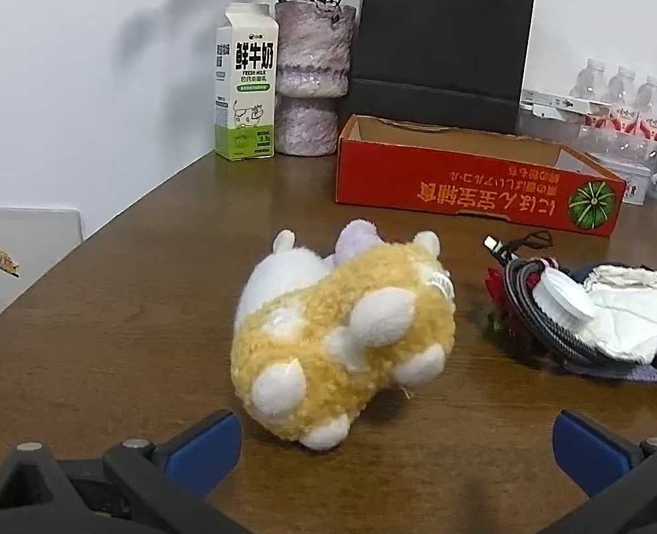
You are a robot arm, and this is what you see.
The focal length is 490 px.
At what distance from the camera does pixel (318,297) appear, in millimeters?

Depth: 191 millimeters.

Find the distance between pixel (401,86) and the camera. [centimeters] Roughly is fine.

Looks like 68 centimeters.

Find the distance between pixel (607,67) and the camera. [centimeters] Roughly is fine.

Maybe 71 centimeters.

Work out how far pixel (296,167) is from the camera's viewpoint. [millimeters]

It's 667 millimeters away.

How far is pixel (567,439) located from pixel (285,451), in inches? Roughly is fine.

Close to 5 inches.

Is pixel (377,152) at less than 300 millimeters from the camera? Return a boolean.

false

